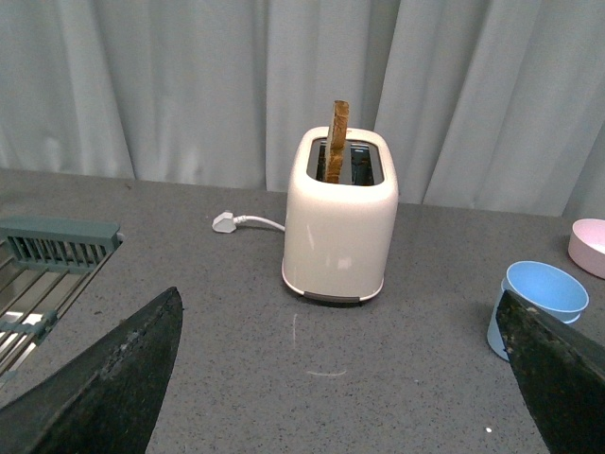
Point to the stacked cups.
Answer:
(539,298)

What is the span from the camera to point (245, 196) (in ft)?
2.367

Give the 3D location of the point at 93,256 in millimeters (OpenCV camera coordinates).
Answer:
(-332, 39, 596)

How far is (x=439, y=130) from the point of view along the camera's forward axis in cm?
65.0

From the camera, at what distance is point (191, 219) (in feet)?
2.110

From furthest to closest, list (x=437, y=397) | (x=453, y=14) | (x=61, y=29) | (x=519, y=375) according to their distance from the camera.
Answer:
(x=61, y=29) > (x=453, y=14) > (x=437, y=397) > (x=519, y=375)

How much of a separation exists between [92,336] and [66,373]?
0.424 metres

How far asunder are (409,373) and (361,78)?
454mm

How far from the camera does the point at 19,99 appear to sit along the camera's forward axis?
0.696m

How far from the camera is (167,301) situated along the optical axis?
0.090 metres

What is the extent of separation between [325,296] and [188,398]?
0.636 ft

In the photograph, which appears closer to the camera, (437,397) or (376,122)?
(437,397)

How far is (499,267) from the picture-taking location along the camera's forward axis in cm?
57.7

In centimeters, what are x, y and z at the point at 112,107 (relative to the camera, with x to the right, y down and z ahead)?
(-34.5, -22.7, 67.9)

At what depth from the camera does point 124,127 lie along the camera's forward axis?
71.5 cm

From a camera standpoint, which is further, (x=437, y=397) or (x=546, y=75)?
(x=546, y=75)

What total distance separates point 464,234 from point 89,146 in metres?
0.721

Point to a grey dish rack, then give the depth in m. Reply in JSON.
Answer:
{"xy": [52, 250], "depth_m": 0.605}

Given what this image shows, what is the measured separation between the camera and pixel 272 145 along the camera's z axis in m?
0.695
